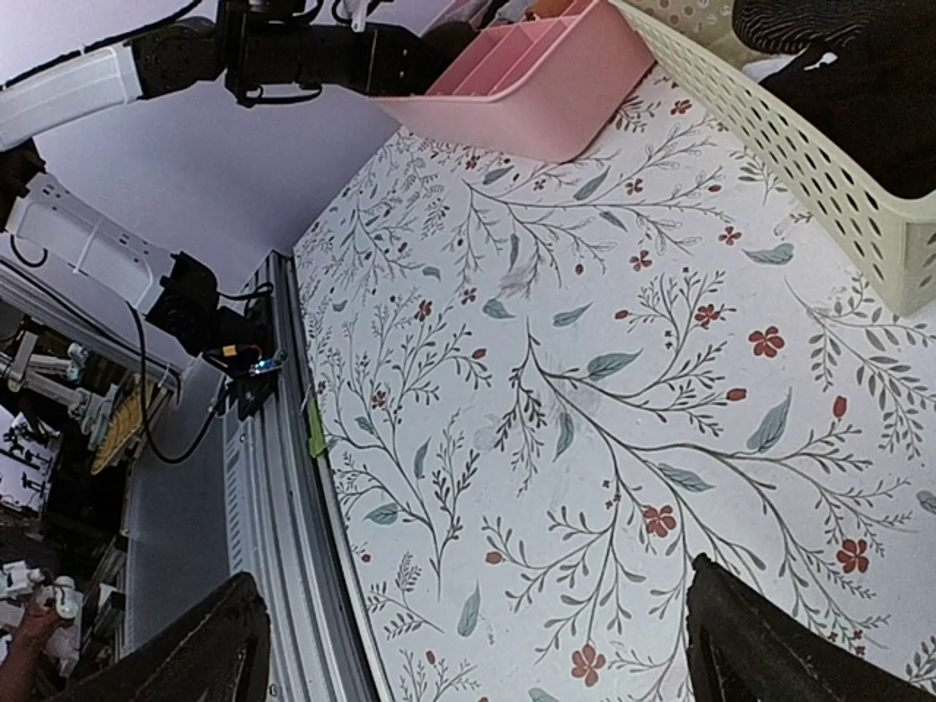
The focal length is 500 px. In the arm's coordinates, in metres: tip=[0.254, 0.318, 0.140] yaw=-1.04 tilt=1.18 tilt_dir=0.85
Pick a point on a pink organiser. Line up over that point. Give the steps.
Pink organiser: pixel (534, 88)
Going straight down, the gripper lands at: (670, 615)
Gap right in the picture ≈ 0.017 m (as if seen from straight overhead; perspective puts the point's pixel left of the landing spot)
Gap up in the picture ≈ 0.301 m
Picture right, in the arm's axes = (cos(yaw), sin(yaw)) = (cos(-1.04), sin(-1.04)) = (0.506, -0.862)
Picture up, in the arm's axes = (-sin(yaw), cos(yaw)) = (0.862, 0.506)
Move = gap right × picture right + gap up × picture up = 0.017 × (0.506, -0.862) + 0.301 × (0.862, 0.506) = (0.268, 0.138) m
Target = tip + move = (0.254, 0.318) + (0.268, 0.138) = (0.522, 0.456) m
Distance to move = √(0.268² + 0.138²) = 0.301 m
Lined up before moving (within 0.02 m)? 0.301 ≥ 0.02, so no
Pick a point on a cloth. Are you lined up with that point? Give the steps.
Cloth: pixel (869, 98)
Going straight down, the gripper lands at: (670, 615)
Gap right in the picture ≈ 0.170 m
Gap up in the picture ≈ 0.161 m
Picture right, in the arm's axes = (cos(yaw), sin(yaw)) = (cos(-1.04), sin(-1.04)) = (0.506, -0.862)
Picture up, in the arm's axes = (-sin(yaw), cos(yaw)) = (0.862, 0.506)
Move = gap right × picture right + gap up × picture up = 0.170 × (0.506, -0.862) + 0.161 × (0.862, 0.506) = (0.225, -0.065) m
Target = tip + move = (0.254, 0.318) + (0.225, -0.065) = (0.479, 0.253) m
Distance to move = √(0.225² + (-0.065)²) = 0.234 m
Lined up (within 0.02 m)? 0.234 ≥ 0.02, so no
